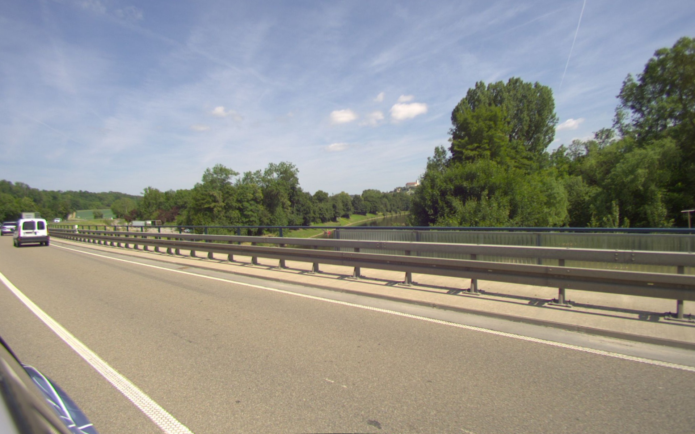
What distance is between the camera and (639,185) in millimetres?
36505

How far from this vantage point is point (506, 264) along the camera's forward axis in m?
5.59

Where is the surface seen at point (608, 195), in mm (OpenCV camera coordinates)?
(29528, -2208, 39984)

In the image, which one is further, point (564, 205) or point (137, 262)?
point (564, 205)

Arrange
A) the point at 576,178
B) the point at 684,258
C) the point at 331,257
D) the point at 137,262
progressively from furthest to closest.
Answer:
the point at 576,178
the point at 137,262
the point at 331,257
the point at 684,258

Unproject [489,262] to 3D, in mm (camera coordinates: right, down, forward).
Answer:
(2373, 735, 5809)

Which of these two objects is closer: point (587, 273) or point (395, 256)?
point (587, 273)

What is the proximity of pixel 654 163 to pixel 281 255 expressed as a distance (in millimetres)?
41030

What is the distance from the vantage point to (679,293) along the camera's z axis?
4274mm

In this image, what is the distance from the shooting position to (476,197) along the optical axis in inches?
1021

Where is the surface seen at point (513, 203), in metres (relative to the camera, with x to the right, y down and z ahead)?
(12.10, -0.82, 25.53)

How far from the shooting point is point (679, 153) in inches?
1394

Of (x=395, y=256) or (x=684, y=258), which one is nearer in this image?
(x=684, y=258)

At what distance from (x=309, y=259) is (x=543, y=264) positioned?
4849mm

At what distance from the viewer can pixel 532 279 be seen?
5.36 meters

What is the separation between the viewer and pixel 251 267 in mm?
10455

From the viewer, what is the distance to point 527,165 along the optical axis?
4251 centimetres

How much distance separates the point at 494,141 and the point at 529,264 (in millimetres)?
36824

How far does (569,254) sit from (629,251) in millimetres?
688

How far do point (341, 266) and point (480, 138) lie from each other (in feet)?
128

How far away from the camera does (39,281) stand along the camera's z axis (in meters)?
9.51

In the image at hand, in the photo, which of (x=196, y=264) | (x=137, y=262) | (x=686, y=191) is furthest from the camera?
(x=686, y=191)

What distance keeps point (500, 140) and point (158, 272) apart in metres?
38.1
